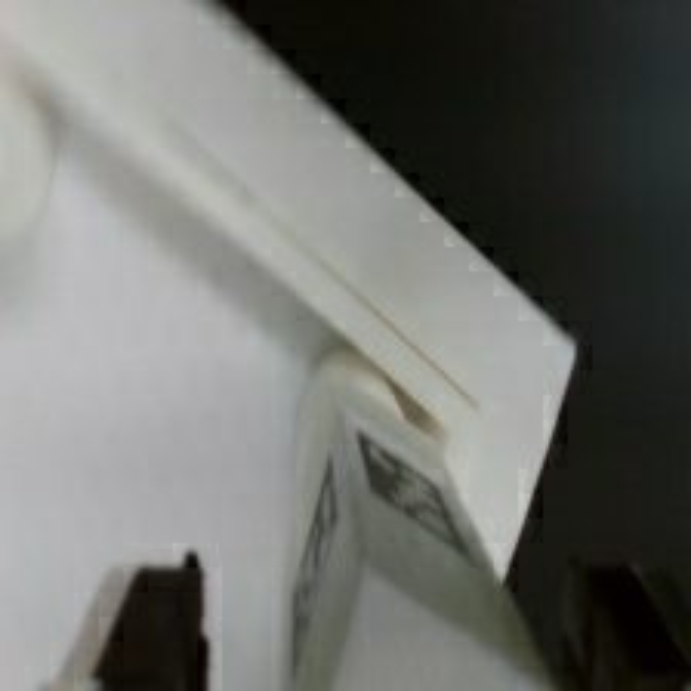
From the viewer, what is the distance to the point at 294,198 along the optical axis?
12.2 cm

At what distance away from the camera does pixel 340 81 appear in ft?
0.480

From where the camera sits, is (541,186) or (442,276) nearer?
(442,276)

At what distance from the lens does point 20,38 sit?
0.373 ft

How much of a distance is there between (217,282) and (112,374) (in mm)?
35

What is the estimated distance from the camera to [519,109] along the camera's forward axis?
0.498 ft

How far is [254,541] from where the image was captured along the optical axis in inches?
6.10

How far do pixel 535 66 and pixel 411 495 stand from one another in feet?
0.319

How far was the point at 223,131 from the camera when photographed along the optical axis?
119 mm

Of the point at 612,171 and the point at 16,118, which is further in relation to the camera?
the point at 612,171

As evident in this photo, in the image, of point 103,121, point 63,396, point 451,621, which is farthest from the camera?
point 63,396

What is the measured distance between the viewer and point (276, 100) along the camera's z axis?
120 mm

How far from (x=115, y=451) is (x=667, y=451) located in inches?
7.15

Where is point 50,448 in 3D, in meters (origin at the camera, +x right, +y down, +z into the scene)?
(-0.090, 0.018, 0.147)

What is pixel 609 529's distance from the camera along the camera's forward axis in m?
0.169

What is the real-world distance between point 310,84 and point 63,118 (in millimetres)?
69

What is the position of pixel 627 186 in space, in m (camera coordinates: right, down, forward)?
(0.089, -0.028, 0.157)

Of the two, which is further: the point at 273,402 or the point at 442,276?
the point at 273,402

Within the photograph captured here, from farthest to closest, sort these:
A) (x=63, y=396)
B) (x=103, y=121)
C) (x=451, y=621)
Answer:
(x=63, y=396) > (x=103, y=121) > (x=451, y=621)

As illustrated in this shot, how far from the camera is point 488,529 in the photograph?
0.446 ft

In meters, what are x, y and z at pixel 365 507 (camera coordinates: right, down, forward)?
(0.002, 0.016, 0.080)

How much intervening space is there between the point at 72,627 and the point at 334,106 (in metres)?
0.122
